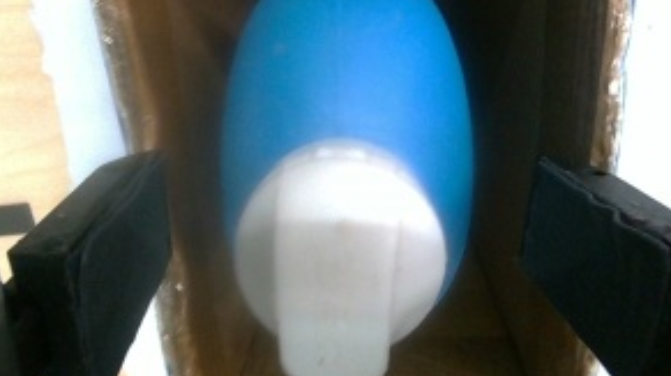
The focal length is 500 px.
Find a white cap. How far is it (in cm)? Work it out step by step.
Pixel: (340, 259)
Edge pixels: (286, 157), (390, 345)
Size in the image = sqrt((390 - 286)^2 + (345 - 157)^2) = 215 px
Actual size ≈ 3.2 cm
Distance from the camera = focal length * actual size / size in the image = 500 * 3.2 / 215 = 7.4 cm
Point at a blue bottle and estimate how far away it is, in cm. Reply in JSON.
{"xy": [344, 121], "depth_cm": 8.6}
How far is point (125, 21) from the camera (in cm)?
10.5
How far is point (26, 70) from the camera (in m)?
0.293
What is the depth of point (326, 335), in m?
0.073
